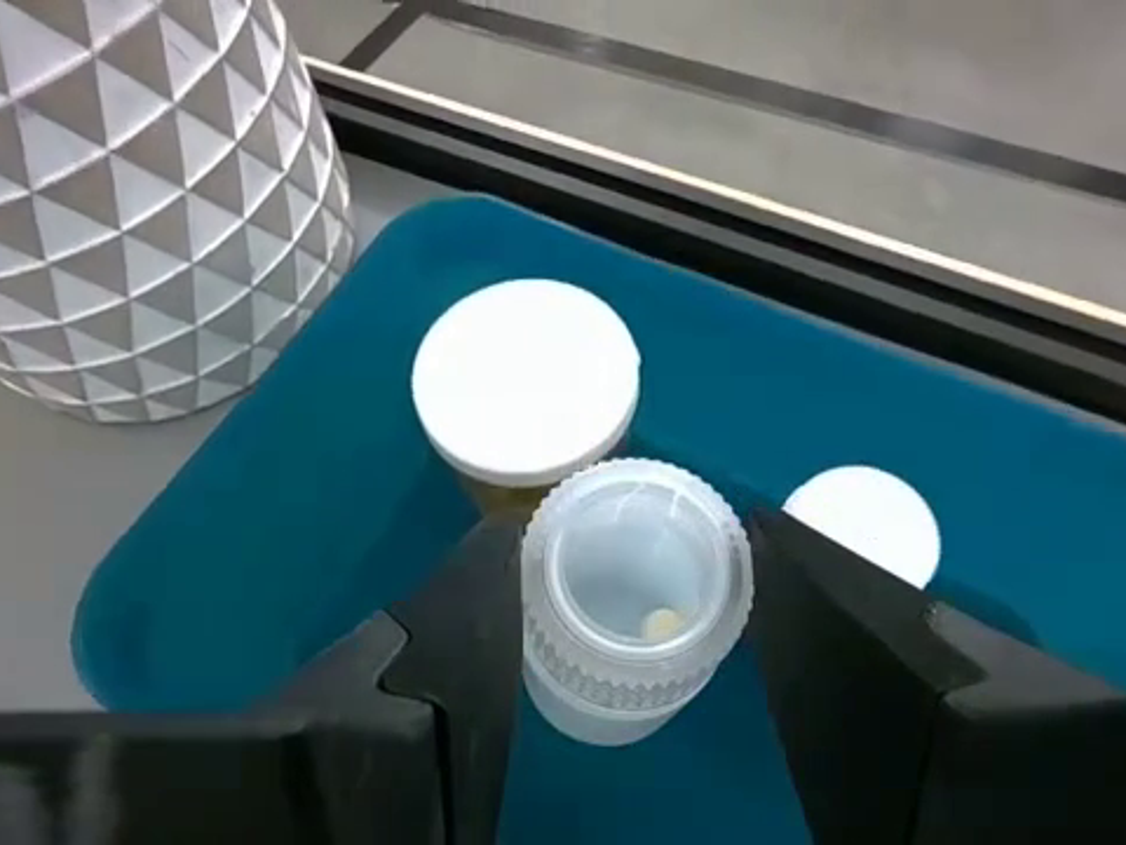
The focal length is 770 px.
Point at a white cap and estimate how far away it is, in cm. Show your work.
Position in the image: (528, 362)
Opposite edges: (428, 431), (627, 331)
Size in pixels = √((627 - 428)² + (431 - 331)²) = 223 px
True size ≈ 4.4 cm
Distance = focal length × true size / size in pixels = 770 × 4.4 / 223 = 15.2 cm
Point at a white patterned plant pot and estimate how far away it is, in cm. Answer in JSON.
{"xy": [92, 200], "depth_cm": 16.5}
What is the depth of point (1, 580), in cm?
21.4
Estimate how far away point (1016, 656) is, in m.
0.066
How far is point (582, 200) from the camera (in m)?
0.243
